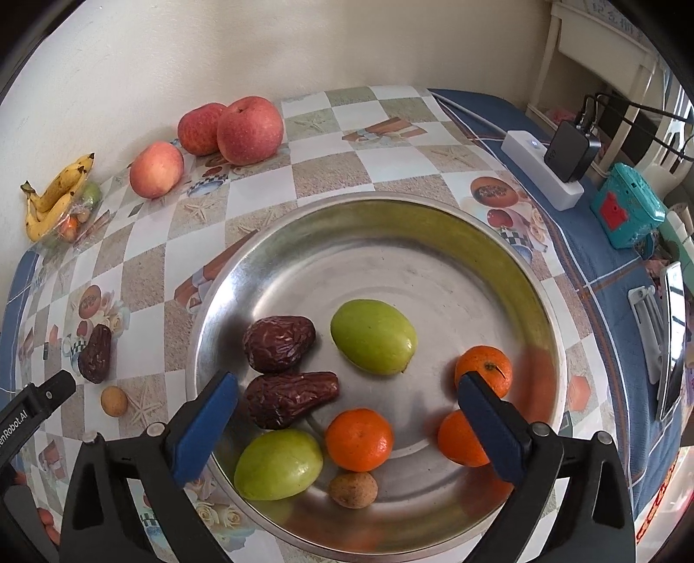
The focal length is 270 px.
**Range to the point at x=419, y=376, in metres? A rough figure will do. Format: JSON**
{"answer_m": 0.16}

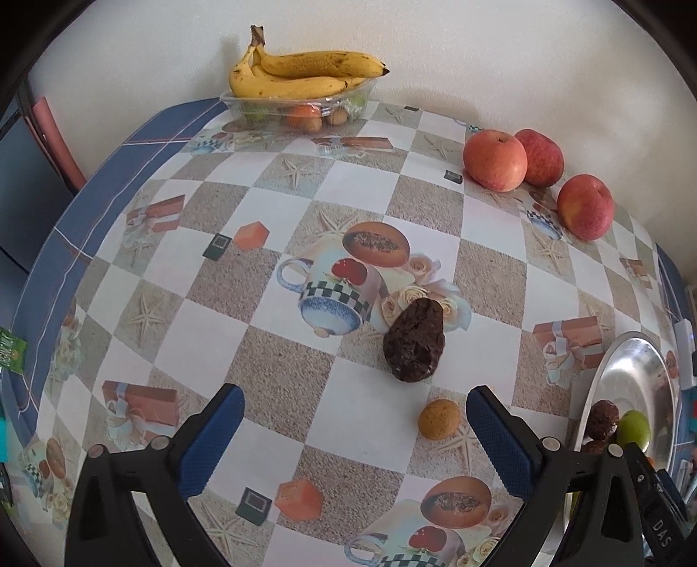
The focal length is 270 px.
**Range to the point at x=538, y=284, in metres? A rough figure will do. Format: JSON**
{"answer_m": 0.20}

